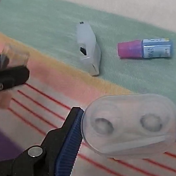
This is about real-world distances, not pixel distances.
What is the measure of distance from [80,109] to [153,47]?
113mm

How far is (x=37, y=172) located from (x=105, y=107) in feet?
0.186

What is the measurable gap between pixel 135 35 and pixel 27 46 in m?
0.139

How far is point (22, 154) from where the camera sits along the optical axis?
3.27 inches

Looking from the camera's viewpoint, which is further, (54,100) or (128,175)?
(54,100)

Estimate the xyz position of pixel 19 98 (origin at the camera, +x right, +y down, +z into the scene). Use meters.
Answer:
(-0.081, 0.013, 0.231)

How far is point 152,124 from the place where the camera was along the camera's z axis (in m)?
0.107

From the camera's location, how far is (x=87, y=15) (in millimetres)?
251

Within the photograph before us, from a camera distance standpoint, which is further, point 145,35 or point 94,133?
point 145,35

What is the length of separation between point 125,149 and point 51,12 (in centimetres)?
22.6

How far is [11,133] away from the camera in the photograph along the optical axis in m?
0.217

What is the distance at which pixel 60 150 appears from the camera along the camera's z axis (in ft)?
0.283

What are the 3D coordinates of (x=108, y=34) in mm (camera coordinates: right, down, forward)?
(23, -63, 231)

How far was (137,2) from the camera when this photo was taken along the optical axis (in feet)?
0.783

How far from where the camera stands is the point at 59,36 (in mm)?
248

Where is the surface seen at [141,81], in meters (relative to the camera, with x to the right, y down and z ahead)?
(0.053, -0.007, 0.200)

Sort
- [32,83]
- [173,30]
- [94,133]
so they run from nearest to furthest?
[94,133] < [173,30] < [32,83]

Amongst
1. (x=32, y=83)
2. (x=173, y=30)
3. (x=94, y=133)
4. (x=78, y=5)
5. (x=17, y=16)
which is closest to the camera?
(x=94, y=133)

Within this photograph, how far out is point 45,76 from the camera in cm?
23.1

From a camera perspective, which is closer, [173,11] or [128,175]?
[128,175]

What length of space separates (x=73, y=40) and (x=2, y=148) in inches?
6.10

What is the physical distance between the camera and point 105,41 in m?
0.229

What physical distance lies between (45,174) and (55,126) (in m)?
0.131
